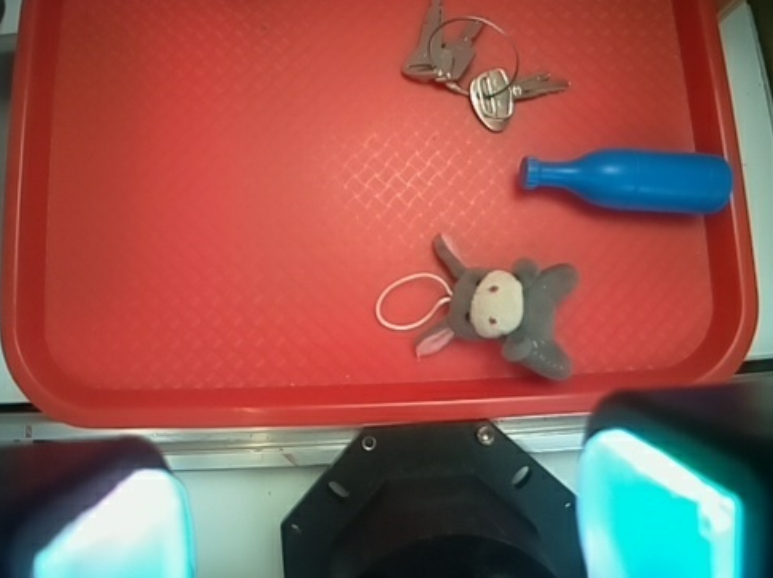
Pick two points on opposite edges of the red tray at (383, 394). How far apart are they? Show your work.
Real size ≈ 42.1 cm
Edges: (6, 175), (736, 143)
Size in the image = √((736 - 6)² + (175 - 143)²) = 731 px
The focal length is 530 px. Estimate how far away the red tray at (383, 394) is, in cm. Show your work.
Distance from the camera = focal length × real size / size in the image = 530 × 42.1 / 731 = 30.5 cm
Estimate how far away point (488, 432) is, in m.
0.276
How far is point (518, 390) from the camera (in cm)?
27.9
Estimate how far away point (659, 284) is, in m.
0.302
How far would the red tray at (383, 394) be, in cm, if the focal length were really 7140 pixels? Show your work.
Distance from the camera = focal length × real size / size in the image = 7140 × 42.1 / 731 = 411.2 cm
